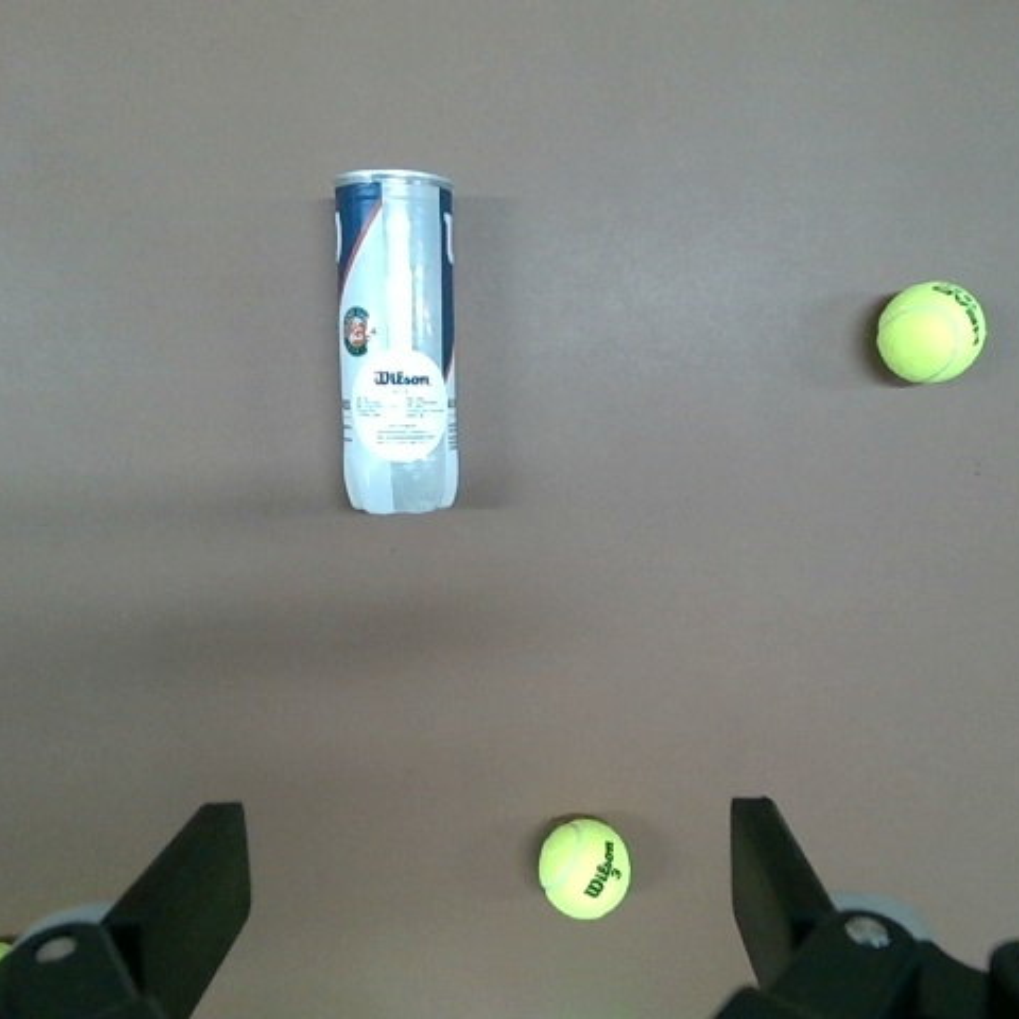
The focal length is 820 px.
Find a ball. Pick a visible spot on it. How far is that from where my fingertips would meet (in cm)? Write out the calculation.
Where the fingertips would meet: at (490, 812), depth ≈ 16.4 cm
Ball: at (584, 858), depth ≈ 58.9 cm
Forward = object depth - fingertip depth = 58.9 - 16.4 = 42.5 cm
Right of the fingertips ≈ 4.0 cm
Down from the fingertips ≈ 18.9 cm
Straight-line distance = sqrt(forward^2 + right^2 + down^2) = sqrt(42.5^2 + 4.0^2 + 18.9^2) = 46.7 cm
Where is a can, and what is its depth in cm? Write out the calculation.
Location: (395, 213)
Edges: (393, 170), (400, 511)
Apparent size = sqrt((400 - 393)^2 + (511 - 170)^2) = 341 px
True size ≈ 20.7 cm
Depth = focal length * true size / apparent size = 820 * 20.7 / 341 = 49.8 cm
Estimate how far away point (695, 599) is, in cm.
61.1
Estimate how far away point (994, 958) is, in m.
0.10
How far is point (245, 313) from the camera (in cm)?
56.8
